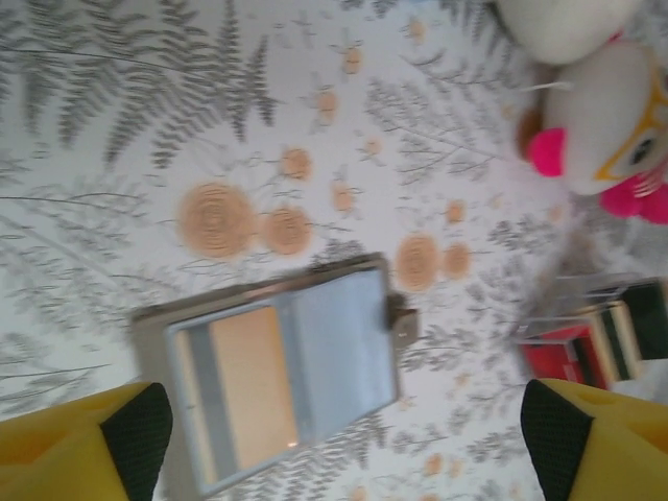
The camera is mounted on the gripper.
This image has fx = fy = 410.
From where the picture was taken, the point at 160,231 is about 201 millimeters away.
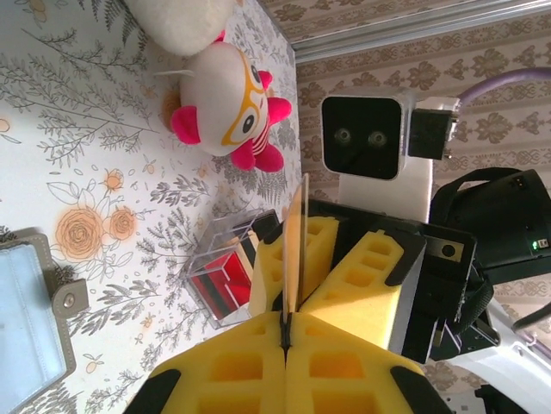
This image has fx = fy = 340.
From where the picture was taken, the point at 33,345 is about 210 millimeters away.
